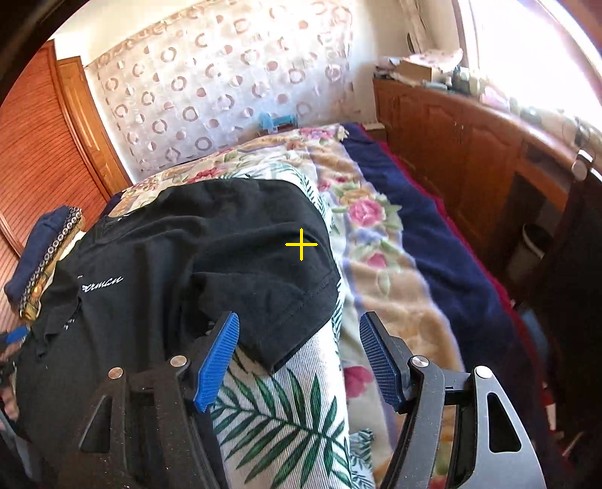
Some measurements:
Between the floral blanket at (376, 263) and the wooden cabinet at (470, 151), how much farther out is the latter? 29.3 centimeters
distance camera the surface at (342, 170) 78.7 centimeters
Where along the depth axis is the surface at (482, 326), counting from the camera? 33.9 centimeters
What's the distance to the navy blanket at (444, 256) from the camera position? 45.9 centimeters
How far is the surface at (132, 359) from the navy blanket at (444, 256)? 56.4 centimeters
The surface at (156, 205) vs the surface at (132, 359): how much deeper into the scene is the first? 17.3 centimeters
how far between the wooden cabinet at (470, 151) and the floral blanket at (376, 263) 85.0 centimeters
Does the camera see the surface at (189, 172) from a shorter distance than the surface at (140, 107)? Yep
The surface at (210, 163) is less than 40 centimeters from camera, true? Nope
